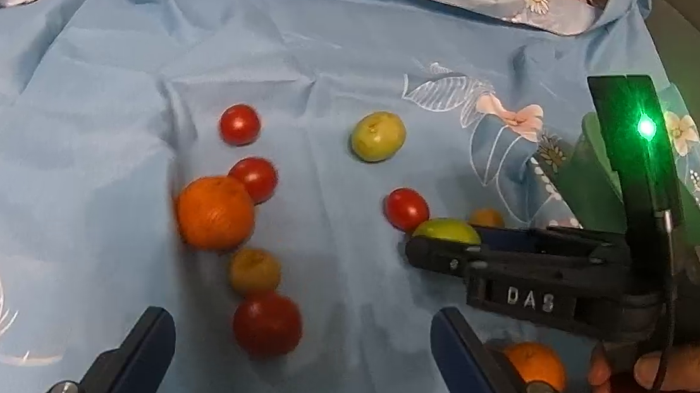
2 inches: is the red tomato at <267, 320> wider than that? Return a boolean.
False
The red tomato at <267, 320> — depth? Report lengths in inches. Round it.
About 6 inches
